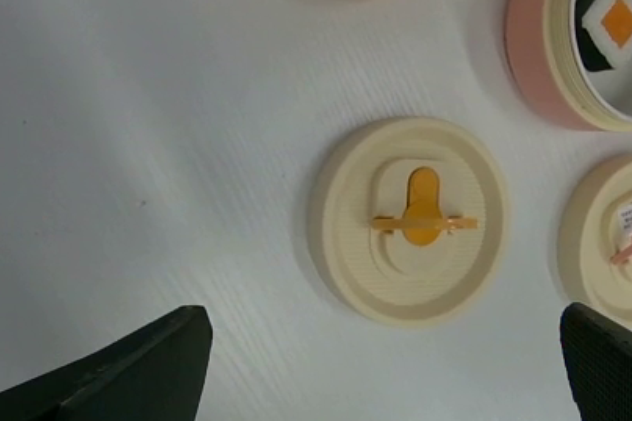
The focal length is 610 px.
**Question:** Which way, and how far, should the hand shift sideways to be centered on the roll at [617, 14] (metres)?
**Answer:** Right: 0.133 m.

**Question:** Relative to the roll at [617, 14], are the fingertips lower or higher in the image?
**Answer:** Lower.

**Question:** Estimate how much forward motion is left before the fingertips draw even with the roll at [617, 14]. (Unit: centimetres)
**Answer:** 23.8 cm.

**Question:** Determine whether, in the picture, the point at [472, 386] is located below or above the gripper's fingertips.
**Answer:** Below.

